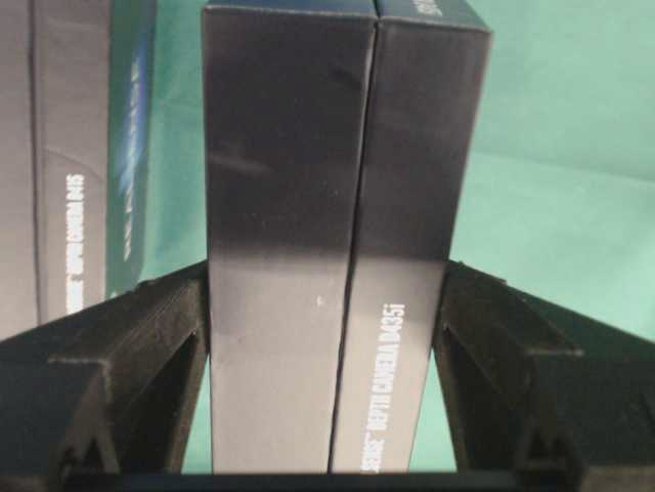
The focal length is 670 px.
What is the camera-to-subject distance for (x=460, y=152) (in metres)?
0.122

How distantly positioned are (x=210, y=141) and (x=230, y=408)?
0.217 feet

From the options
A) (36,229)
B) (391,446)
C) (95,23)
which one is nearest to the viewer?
(391,446)

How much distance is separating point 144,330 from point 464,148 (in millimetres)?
65

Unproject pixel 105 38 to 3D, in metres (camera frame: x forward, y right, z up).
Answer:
(0.202, -0.066, 0.065)

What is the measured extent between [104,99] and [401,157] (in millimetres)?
123

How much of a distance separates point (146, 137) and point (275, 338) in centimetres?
18.0

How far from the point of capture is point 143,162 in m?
0.294

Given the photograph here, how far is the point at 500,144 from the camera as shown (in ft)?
1.043

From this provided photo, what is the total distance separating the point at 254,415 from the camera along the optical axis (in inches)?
6.16

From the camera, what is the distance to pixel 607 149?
32.2 cm

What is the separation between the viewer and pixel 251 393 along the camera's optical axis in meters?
0.153

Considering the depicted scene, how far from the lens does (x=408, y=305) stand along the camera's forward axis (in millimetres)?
140

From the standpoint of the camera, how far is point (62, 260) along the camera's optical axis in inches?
9.07

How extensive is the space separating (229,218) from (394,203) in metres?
0.032

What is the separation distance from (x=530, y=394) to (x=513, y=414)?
0.011 m

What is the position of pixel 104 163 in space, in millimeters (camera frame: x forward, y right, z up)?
(217, -71, 30)

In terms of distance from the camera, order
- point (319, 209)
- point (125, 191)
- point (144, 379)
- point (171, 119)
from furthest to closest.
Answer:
point (171, 119)
point (125, 191)
point (319, 209)
point (144, 379)

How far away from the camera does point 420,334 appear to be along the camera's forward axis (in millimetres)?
142

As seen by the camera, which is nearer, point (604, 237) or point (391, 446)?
point (391, 446)

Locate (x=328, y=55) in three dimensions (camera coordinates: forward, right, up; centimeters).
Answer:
(10.9, 0.1, 3.2)

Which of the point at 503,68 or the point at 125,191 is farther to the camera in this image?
the point at 503,68

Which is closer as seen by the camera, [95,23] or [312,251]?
[312,251]
